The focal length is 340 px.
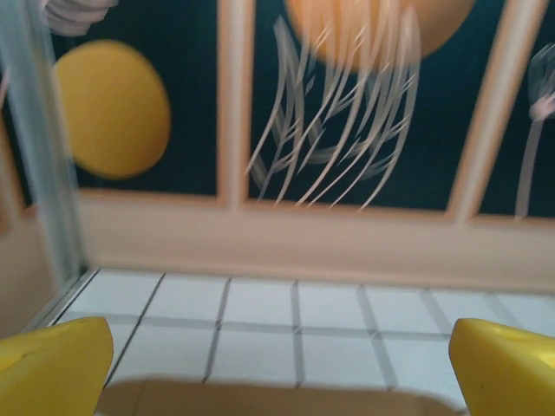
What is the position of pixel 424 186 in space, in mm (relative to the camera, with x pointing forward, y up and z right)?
(505, 34, 219)

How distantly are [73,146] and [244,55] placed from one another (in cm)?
27.6

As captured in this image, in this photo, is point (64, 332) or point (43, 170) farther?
point (43, 170)

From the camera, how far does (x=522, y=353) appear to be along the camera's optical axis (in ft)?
0.233

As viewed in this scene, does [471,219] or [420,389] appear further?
[471,219]

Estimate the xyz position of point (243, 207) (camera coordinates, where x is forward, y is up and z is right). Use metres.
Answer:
(0.522, 0.004, -0.049)

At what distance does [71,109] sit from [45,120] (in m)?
0.035

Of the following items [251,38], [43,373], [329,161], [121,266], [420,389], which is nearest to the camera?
[43,373]

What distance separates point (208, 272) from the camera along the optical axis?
0.534 m

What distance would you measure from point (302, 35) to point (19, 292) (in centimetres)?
48.9

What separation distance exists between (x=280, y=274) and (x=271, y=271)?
1.5 centimetres

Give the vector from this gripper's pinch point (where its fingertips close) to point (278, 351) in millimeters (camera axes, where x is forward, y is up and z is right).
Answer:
(305, -131, 2)

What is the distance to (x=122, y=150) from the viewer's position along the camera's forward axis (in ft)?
1.610

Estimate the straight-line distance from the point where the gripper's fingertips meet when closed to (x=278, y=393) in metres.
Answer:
0.297

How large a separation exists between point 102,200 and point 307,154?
31.7 cm

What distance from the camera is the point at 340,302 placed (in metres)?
0.487

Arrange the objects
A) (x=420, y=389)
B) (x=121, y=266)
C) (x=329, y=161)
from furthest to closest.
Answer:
(x=121, y=266), (x=329, y=161), (x=420, y=389)

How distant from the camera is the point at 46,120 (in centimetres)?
45.3

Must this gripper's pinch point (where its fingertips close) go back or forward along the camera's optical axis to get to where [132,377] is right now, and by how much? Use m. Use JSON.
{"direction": "forward", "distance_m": 0.260}

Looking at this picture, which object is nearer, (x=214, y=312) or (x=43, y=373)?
(x=43, y=373)

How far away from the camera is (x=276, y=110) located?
46.6 cm

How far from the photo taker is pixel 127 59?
0.443 meters

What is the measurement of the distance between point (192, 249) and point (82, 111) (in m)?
0.252

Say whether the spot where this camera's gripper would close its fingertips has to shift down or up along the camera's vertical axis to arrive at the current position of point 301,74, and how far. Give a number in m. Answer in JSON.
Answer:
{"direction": "up", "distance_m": 0.212}

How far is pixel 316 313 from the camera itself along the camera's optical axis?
46.5 cm

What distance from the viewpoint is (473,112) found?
0.462m

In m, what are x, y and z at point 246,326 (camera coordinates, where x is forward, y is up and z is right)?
(0.434, -0.147, -0.037)
